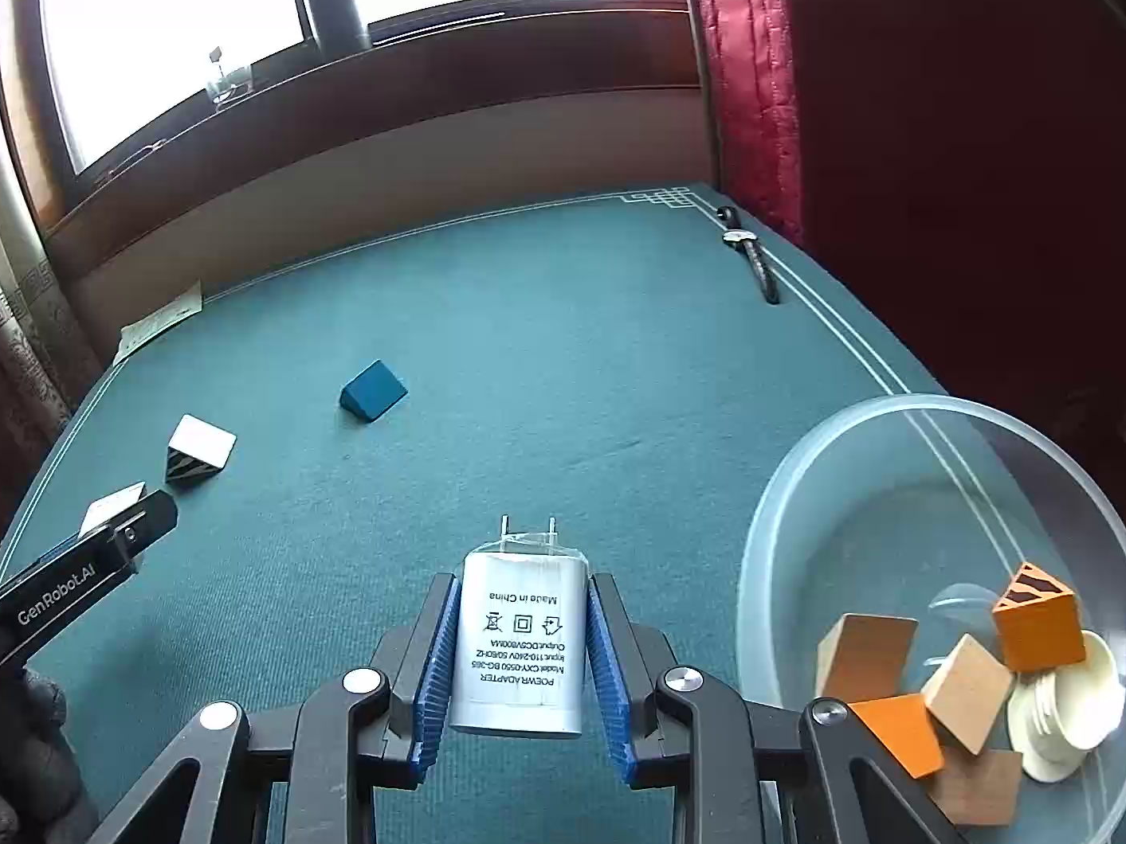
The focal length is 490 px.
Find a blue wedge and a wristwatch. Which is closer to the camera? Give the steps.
Blue wedge: pixel (373, 390), depth ≈ 27.7 cm
Wristwatch: pixel (751, 262), depth ≈ 31.8 cm
Comparison: 27.7 < 31.8
Closer to the camera: blue wedge
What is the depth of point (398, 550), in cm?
20.9
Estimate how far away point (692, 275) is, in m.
0.336
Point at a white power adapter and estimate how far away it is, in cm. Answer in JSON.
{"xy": [519, 645], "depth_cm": 10.2}
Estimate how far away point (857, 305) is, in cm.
28.4
